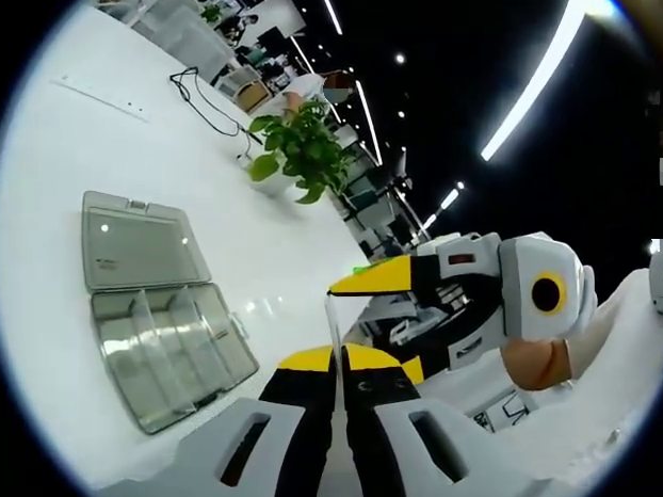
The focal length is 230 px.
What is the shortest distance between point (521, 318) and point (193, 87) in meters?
1.005

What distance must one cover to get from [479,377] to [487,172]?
10.037 ft

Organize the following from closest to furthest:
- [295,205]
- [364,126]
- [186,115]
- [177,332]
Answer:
1. [177,332]
2. [186,115]
3. [295,205]
4. [364,126]

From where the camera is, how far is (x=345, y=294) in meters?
0.125

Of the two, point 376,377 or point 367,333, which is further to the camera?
point 367,333

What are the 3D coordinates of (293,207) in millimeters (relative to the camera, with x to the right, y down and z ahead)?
(-148, -160, 860)

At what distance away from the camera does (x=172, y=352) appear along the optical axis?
173 mm

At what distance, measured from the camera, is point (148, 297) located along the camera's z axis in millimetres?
162

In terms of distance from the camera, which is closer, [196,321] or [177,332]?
[177,332]

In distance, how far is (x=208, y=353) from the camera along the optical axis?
0.701 feet

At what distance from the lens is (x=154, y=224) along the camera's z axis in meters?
0.211

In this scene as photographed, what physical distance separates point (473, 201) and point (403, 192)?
2169 mm

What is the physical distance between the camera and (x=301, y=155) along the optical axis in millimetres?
583

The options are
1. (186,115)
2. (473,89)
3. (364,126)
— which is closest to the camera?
(186,115)

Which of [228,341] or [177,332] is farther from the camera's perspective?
[228,341]

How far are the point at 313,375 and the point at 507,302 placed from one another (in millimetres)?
146

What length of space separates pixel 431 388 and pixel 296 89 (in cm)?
284.8

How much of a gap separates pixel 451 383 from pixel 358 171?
16.143ft

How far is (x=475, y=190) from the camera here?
3439 mm

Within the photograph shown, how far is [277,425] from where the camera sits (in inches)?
1.85

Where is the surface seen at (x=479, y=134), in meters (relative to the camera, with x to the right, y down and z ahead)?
(2.216, -1.711, 2.526)

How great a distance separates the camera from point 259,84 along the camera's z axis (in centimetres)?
346.5

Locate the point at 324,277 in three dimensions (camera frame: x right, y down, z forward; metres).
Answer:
(-0.022, 0.095, 0.722)
